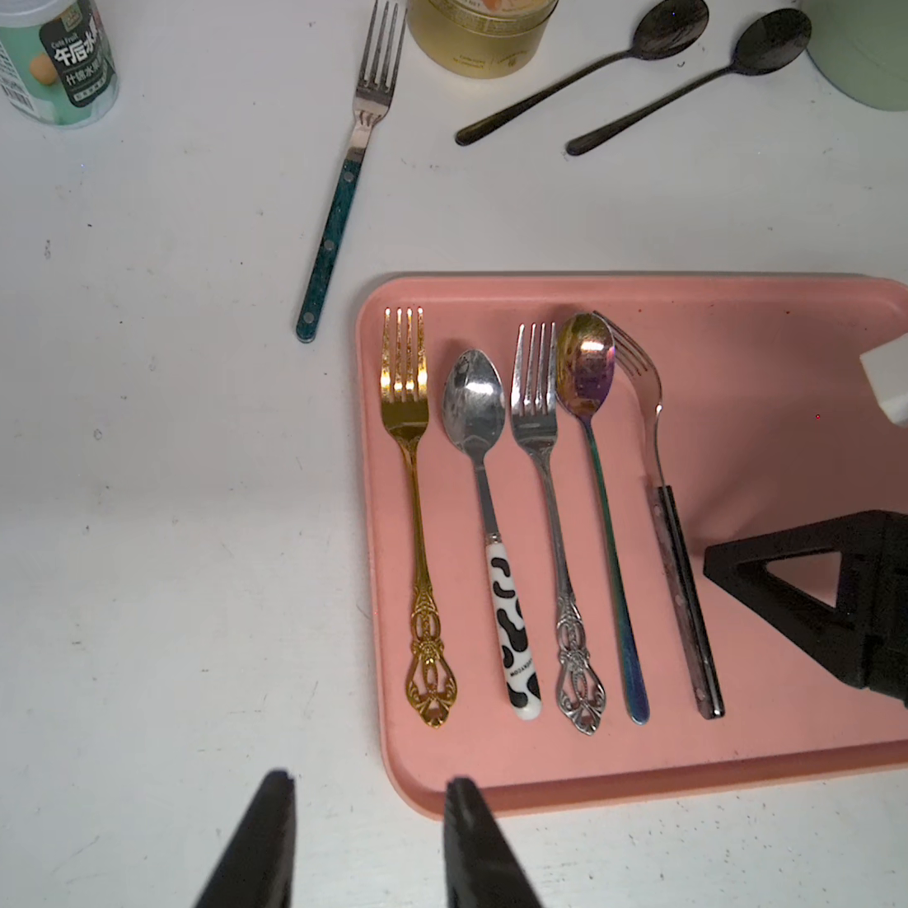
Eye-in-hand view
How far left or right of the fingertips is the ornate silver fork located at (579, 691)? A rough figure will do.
It comes to 4 in right.
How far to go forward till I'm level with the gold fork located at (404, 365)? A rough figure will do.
It's 10 in.
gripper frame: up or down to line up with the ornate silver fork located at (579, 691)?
The gripper should go down.
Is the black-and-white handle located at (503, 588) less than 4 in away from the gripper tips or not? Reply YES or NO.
NO
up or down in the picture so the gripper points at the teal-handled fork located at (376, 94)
Needs to go up.
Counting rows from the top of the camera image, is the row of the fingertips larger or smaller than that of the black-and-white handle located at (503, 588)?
The row number is larger for the fingertips.
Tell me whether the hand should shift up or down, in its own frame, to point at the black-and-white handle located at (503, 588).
Shift down.
